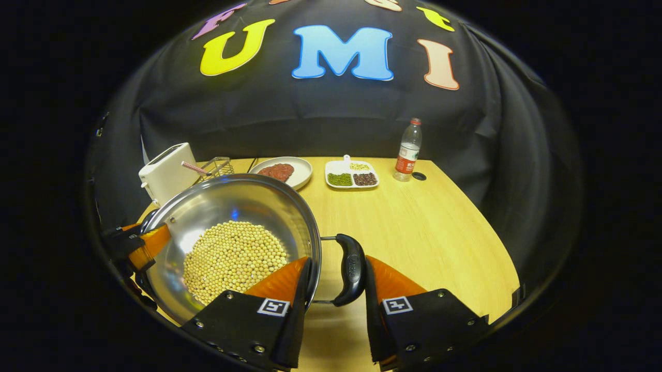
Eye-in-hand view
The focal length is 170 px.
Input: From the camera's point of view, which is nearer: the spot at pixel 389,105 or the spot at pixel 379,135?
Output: the spot at pixel 389,105
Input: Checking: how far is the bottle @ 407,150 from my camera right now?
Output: about 0.435 m
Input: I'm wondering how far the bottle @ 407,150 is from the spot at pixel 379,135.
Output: about 0.169 m
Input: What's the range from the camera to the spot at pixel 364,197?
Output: about 0.431 m
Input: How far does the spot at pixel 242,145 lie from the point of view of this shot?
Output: about 0.576 m
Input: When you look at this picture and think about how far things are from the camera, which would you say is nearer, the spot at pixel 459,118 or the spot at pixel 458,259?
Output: the spot at pixel 458,259
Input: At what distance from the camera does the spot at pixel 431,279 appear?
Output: about 0.226 m
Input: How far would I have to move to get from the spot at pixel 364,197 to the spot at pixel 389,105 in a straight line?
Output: about 0.384 m
